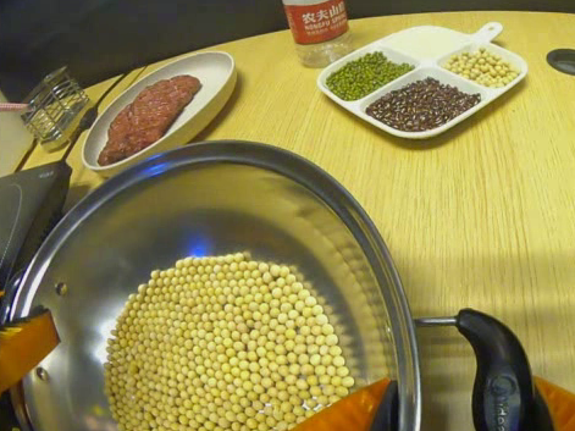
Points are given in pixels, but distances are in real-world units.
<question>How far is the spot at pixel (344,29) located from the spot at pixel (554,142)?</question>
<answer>Estimated: 263 mm.</answer>
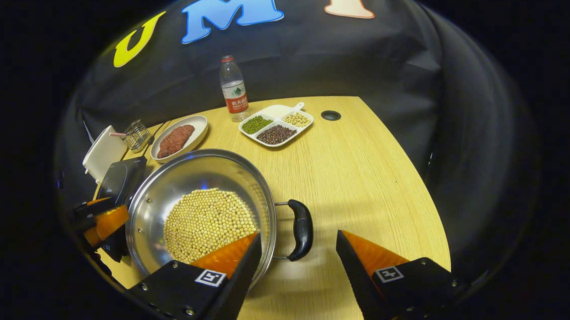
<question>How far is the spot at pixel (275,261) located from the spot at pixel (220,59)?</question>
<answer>Estimated: 636 mm.</answer>
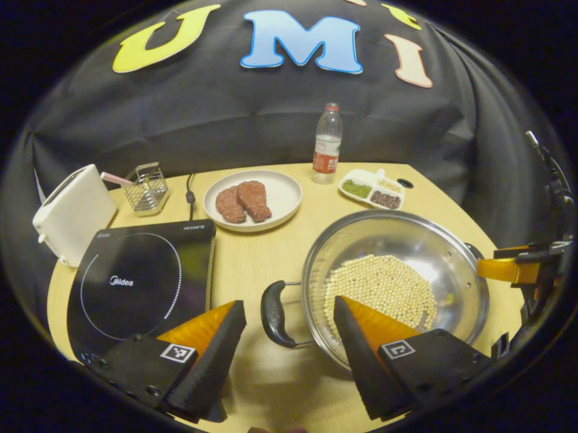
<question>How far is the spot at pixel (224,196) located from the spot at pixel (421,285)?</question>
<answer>Estimated: 433 mm.</answer>
